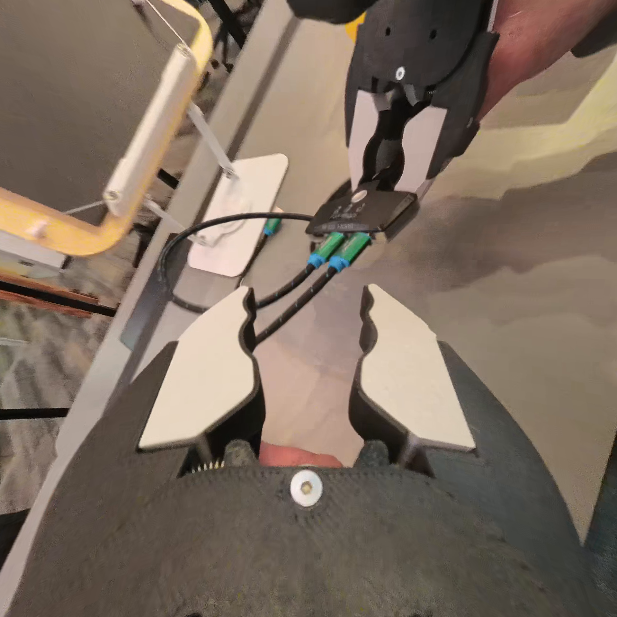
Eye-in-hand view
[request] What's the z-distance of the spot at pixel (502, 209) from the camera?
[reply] Roughly 245 mm
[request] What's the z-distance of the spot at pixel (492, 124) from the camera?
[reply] Roughly 273 mm
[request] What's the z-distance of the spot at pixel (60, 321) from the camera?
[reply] Roughly 2720 mm
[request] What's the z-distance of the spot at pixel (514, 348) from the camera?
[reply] Roughly 211 mm
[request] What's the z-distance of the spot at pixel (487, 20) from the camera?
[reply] Roughly 133 mm
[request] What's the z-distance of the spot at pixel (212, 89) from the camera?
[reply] Roughly 2464 mm
